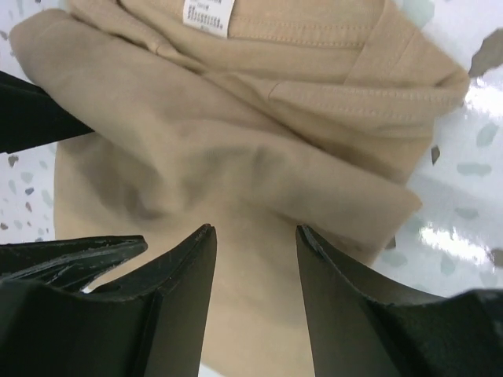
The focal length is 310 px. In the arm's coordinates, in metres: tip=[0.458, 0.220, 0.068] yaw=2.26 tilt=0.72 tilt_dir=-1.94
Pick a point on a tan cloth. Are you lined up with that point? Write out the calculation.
Tan cloth: pixel (212, 143)
Where the gripper would land if lowered vertically: (270, 217)
Error right in the picture ≈ -0.019 m
Error up in the picture ≈ 0.042 m
Picture right, in the arm's axes = (cos(yaw), sin(yaw)) = (cos(2.26), sin(2.26)) = (-0.636, 0.772)
Picture up, in the arm's axes = (-sin(yaw), cos(yaw)) = (-0.772, -0.636)
Move = error right × picture right + error up × picture up = -0.019 × (-0.636, 0.772) + 0.042 × (-0.772, -0.636) = (-0.020, -0.041) m
Goal = tip + move = (0.458, 0.220) + (-0.020, -0.041) = (0.438, 0.179) m
Length of the move = √((-0.020)² + (-0.041)²) = 0.046 m
Lined up (within 0.02 m)? 0.046 ≥ 0.02, so no
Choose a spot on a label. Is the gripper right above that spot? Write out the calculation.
Label: pixel (208, 16)
Where the gripper would land if lowered vertically: (270, 217)
Error right in the picture ≈ -0.047 m
Error up in the picture ≈ 0.109 m
Picture right, in the arm's axes = (cos(yaw), sin(yaw)) = (cos(2.26), sin(2.26)) = (-0.636, 0.772)
Picture up, in the arm's axes = (-sin(yaw), cos(yaw)) = (-0.772, -0.636)
Move = error right × picture right + error up × picture up = -0.047 × (-0.636, 0.772) + 0.109 × (-0.772, -0.636) = (-0.054, -0.106) m
Goal = tip + move = (0.458, 0.220) + (-0.054, -0.106) = (0.404, 0.114) m
Length of the move = √((-0.054)² + (-0.106)²) = 0.119 m
Lined up (within 0.02 m)? 0.119 ≥ 0.02, so no
